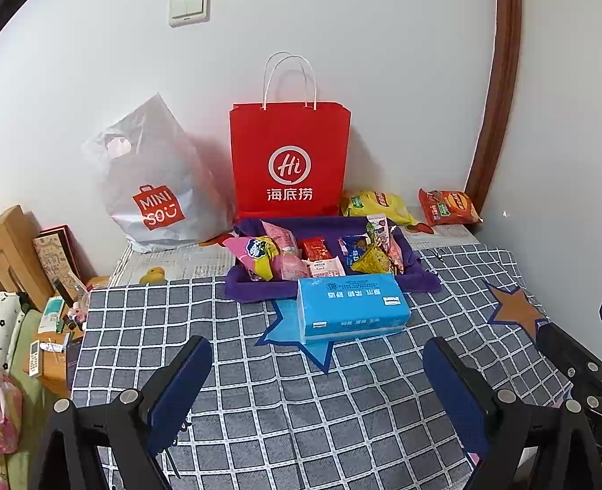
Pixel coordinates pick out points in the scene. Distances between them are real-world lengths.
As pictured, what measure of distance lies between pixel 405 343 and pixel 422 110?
1.853 feet

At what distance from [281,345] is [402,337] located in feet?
0.61

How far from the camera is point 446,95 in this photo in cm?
56.8

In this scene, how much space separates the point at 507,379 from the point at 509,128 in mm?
663

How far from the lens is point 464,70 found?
520 mm

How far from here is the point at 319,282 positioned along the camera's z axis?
39.8 centimetres

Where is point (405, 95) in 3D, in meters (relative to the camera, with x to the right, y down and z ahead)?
(0.251, -0.375, 0.566)

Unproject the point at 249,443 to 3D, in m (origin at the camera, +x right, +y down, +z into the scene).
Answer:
(-0.064, 0.229, 0.254)

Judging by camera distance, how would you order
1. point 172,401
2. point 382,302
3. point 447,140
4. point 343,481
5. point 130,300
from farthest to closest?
point 447,140, point 130,300, point 382,302, point 343,481, point 172,401

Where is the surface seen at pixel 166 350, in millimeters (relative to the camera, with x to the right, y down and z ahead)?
(-204, 154, 352)

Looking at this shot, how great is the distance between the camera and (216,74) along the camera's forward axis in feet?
1.59

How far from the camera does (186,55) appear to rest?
0.44 meters

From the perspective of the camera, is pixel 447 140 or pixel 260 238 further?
pixel 447 140

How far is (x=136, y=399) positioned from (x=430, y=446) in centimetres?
34.3

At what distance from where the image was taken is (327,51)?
1.600 ft

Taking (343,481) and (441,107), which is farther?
(441,107)

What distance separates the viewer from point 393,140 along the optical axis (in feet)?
2.09

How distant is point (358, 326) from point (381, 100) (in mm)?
518

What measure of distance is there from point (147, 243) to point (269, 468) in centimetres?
49.2

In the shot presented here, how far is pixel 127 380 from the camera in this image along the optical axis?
0.30m

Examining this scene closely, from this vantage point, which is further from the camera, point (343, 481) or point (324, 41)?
point (324, 41)

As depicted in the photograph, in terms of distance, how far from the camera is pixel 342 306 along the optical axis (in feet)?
1.20

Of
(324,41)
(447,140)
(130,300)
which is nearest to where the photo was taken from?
(130,300)
